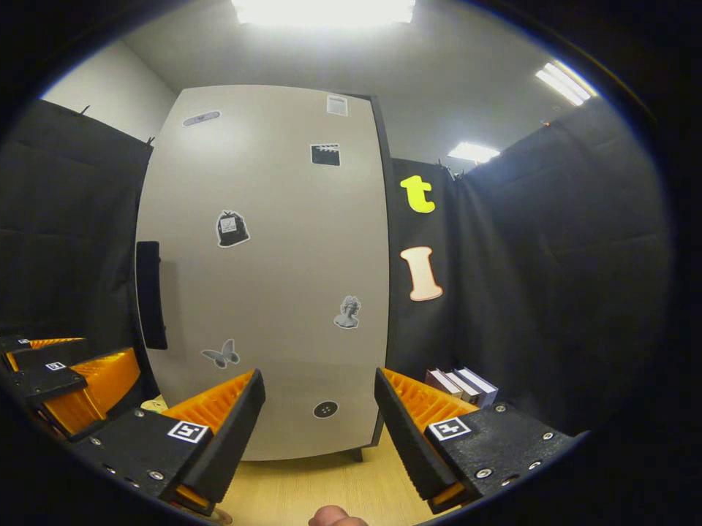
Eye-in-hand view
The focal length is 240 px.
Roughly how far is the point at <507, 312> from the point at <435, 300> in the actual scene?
14.4 inches
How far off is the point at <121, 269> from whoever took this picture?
13.6 inches
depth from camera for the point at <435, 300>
42.0 inches
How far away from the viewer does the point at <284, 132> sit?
10.4 inches
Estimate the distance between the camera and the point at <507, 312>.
31.6 inches
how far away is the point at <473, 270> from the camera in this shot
40.9 inches
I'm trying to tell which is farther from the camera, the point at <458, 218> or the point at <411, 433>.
the point at <458, 218>
